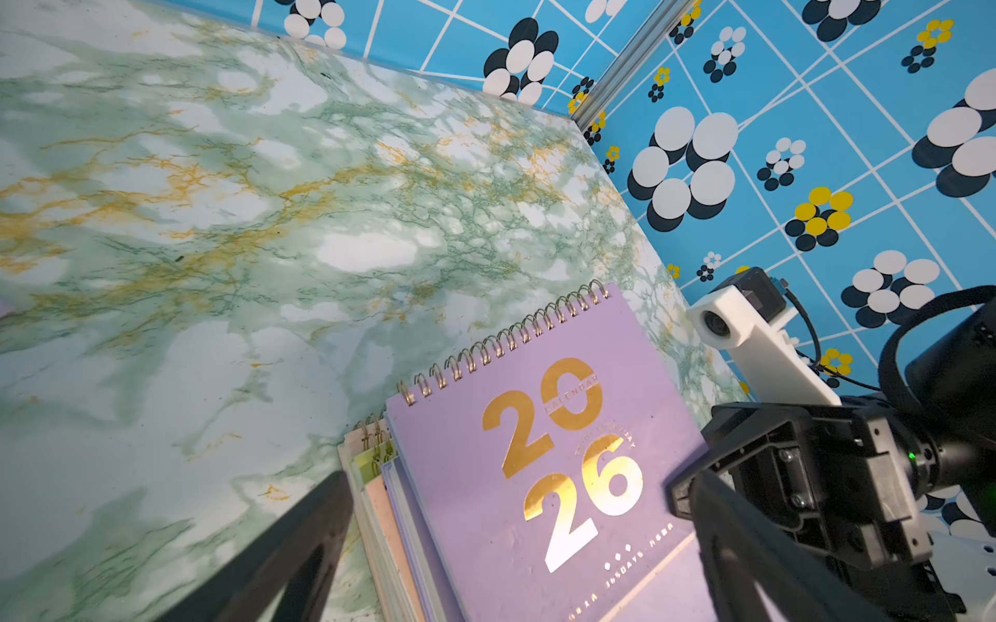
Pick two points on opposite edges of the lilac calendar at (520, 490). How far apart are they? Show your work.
True size: about 15.2 cm
Edge pixels: (432, 537), (684, 406)
Size in the image = sqrt((684 - 432)^2 + (537 - 406)^2) = 284 px
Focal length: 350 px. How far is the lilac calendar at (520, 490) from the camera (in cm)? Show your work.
Depth = focal length * true size / size in the image = 350 * 15.2 / 284 = 18.7 cm
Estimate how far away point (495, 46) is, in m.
0.558
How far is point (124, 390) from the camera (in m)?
0.181
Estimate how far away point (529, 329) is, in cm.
20.2
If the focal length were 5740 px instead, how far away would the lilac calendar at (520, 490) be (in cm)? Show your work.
Depth = focal length * true size / size in the image = 5740 * 15.2 / 284 = 307.2 cm
